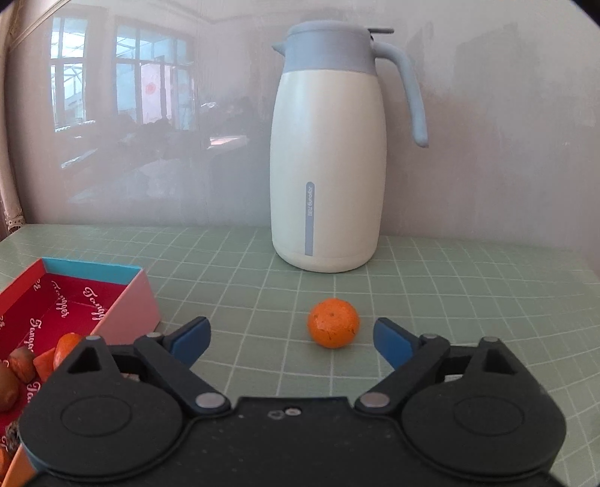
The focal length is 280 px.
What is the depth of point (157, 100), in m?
0.359
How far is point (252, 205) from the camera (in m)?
0.420
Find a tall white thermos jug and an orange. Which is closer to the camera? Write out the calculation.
Tall white thermos jug: pixel (328, 134), depth ≈ 23.9 cm
Orange: pixel (334, 321), depth ≈ 19.9 cm
Comparison: 19.9 < 23.9
Closer: orange
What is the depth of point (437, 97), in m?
0.298
